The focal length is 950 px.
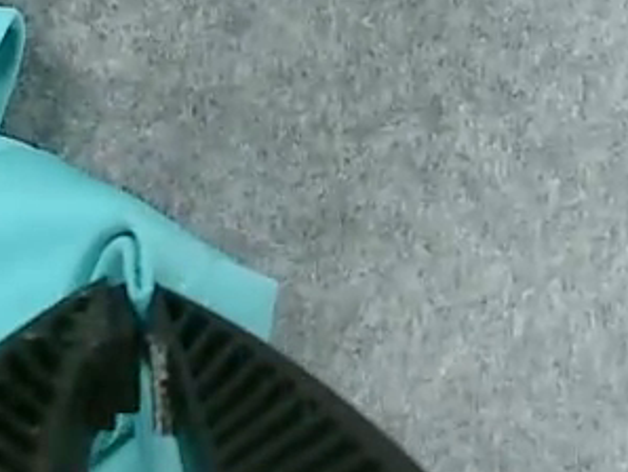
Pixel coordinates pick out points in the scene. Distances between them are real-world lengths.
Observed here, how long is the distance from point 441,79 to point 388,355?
0.261 feet

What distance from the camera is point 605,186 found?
305 mm

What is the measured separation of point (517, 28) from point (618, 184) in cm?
6.1

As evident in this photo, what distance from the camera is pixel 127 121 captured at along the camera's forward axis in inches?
9.22

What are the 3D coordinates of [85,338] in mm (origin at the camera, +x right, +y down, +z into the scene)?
(-29, 13, 119)

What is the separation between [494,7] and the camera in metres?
0.28

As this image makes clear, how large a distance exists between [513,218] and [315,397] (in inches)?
7.51

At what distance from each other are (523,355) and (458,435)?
0.103 ft

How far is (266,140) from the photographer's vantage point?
0.25 meters

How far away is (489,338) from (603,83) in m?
0.08

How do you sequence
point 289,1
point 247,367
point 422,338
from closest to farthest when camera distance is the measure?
point 247,367 < point 289,1 < point 422,338

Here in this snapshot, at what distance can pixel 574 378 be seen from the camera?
309 mm

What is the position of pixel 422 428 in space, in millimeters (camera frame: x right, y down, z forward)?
(31, 55, 286)

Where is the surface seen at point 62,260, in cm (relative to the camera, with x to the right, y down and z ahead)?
(-4.3, 0.4, 16.3)

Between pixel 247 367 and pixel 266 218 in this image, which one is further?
pixel 266 218

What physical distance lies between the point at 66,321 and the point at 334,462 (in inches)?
1.65

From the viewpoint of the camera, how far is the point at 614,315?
0.31 meters

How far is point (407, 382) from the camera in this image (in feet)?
0.92

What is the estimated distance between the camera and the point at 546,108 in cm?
29.1

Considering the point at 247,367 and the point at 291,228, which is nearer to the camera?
the point at 247,367

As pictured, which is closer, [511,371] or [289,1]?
[289,1]

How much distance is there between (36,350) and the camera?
115 mm

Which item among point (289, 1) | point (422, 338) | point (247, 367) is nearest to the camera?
point (247, 367)
